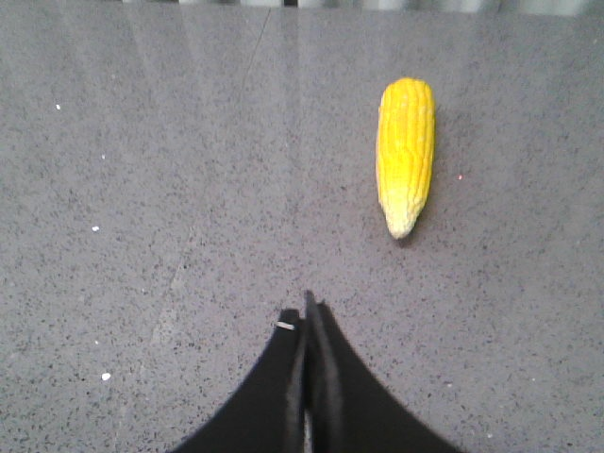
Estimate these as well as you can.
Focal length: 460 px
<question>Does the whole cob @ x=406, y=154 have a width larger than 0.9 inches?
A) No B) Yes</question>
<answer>B) Yes</answer>
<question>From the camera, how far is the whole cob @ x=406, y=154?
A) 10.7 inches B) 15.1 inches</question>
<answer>B) 15.1 inches</answer>
